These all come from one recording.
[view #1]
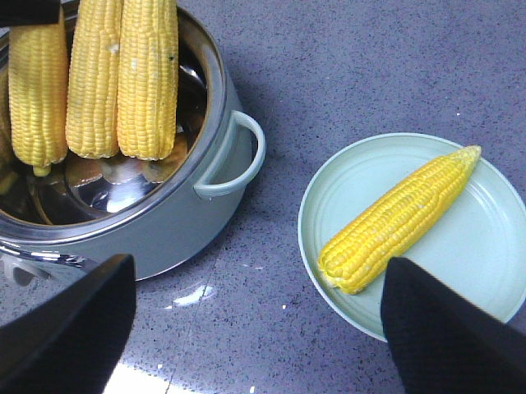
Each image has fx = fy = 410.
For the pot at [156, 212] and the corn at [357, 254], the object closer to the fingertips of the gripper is the pot.
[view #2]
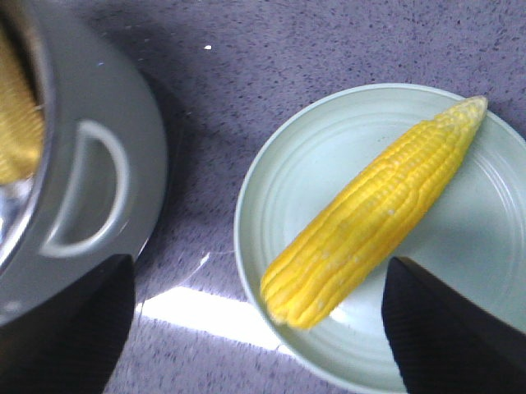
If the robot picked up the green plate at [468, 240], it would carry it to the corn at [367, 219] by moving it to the left in the frame.
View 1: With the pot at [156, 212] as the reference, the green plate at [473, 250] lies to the right in the picture.
